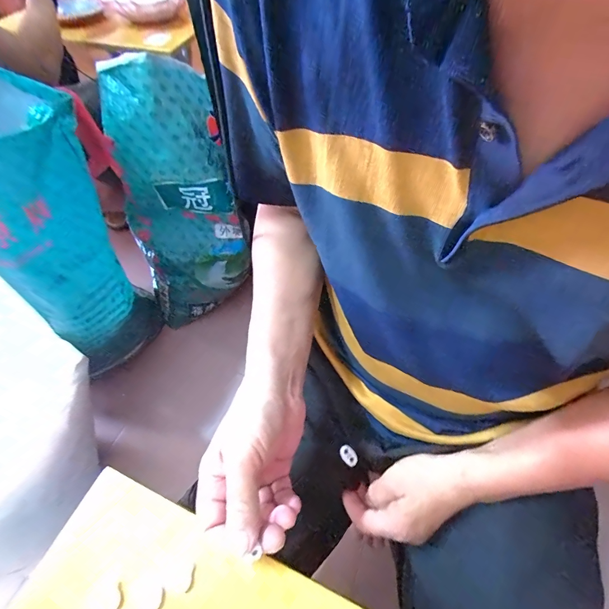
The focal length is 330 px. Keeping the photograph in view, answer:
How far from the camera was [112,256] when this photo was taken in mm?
666

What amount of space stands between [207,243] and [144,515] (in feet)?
1.923

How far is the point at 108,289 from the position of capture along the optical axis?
0.655 metres

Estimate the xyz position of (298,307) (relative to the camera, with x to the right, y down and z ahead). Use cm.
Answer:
(-0.6, 0.2, 32.8)

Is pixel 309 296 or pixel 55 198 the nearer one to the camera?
pixel 309 296

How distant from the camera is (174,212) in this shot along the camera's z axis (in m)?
0.701

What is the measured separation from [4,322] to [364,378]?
943 mm

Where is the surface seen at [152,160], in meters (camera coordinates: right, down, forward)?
(-0.274, -0.260, 0.596)

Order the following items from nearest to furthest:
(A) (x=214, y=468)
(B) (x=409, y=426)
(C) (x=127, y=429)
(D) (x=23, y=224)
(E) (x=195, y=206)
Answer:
(A) (x=214, y=468) < (B) (x=409, y=426) < (D) (x=23, y=224) < (E) (x=195, y=206) < (C) (x=127, y=429)

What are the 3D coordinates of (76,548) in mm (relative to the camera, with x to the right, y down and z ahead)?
(-174, 186, 252)

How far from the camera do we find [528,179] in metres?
0.162

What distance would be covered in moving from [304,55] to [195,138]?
19.25 inches

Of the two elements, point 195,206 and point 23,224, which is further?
point 195,206

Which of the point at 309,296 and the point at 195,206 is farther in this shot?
the point at 195,206

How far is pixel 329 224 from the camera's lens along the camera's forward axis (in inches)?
10.47

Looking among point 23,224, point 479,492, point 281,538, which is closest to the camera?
point 281,538

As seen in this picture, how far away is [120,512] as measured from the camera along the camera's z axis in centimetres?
26.7

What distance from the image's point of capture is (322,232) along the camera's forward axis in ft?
0.906

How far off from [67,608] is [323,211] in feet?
1.124

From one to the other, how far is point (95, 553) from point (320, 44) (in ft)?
1.249

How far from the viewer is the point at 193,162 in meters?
0.619

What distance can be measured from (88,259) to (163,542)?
52.4 centimetres

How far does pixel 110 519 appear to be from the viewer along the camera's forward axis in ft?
0.864
